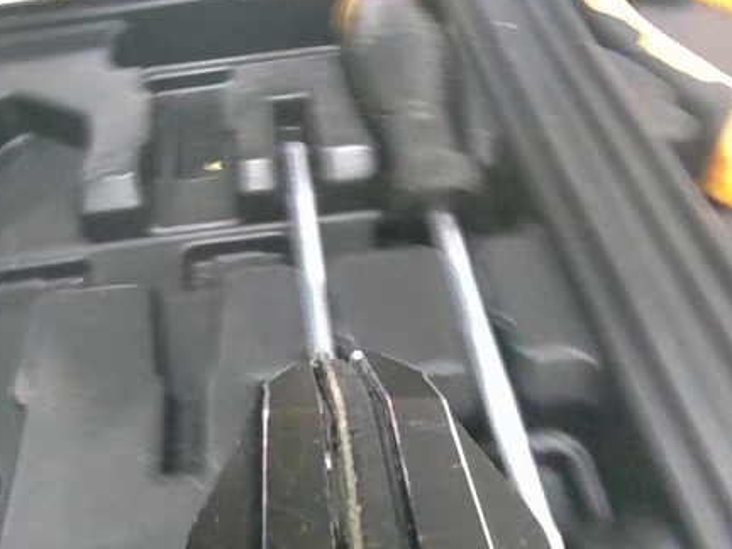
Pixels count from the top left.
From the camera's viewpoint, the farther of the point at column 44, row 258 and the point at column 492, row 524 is the point at column 44, row 258.
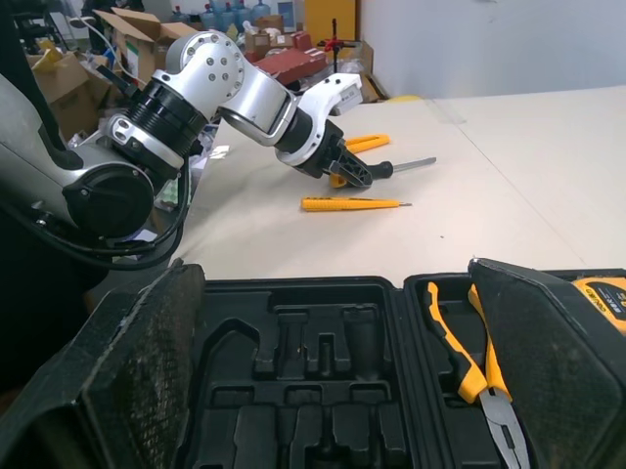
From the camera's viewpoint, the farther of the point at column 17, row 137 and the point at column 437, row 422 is the point at column 17, row 137.
